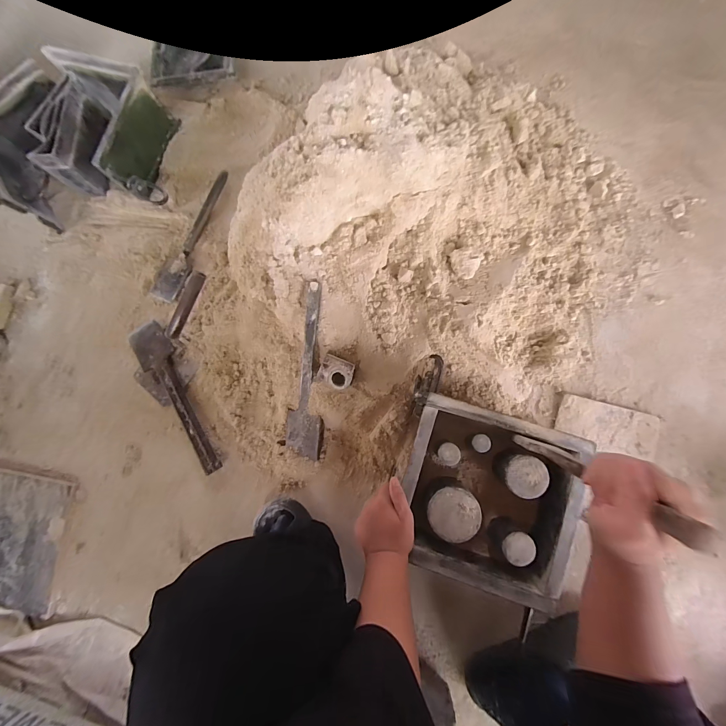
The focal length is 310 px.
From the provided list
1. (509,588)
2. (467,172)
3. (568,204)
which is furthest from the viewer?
(568,204)

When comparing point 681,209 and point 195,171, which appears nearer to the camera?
point 681,209

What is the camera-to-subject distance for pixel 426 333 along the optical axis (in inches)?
20.64

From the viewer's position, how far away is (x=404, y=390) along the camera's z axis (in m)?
0.540

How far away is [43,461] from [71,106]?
71.1 centimetres

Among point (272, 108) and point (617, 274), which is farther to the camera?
point (272, 108)

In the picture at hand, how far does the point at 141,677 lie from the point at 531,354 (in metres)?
0.632

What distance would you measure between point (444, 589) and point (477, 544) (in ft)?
0.378

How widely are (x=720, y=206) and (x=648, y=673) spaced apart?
0.751 metres

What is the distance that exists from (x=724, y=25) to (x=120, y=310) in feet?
4.470

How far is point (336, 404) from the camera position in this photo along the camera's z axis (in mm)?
538

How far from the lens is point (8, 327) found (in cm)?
68.5

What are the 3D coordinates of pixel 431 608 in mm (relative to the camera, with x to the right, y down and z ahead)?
(119, 428, 542)

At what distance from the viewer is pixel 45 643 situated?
0.561m

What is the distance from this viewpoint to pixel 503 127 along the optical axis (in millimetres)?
536

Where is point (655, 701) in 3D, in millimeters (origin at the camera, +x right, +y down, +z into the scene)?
(226, 262, 241)

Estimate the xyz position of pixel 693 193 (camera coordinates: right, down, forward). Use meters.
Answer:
(0.618, -0.318, 0.581)

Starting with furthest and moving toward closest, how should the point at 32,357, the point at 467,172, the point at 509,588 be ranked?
the point at 32,357 > the point at 467,172 > the point at 509,588

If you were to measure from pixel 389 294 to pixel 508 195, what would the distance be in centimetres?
26.0

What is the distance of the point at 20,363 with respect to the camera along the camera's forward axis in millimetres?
675

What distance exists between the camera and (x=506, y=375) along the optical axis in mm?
551

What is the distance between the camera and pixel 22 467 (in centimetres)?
63.5

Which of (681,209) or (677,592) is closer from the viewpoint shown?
(677,592)
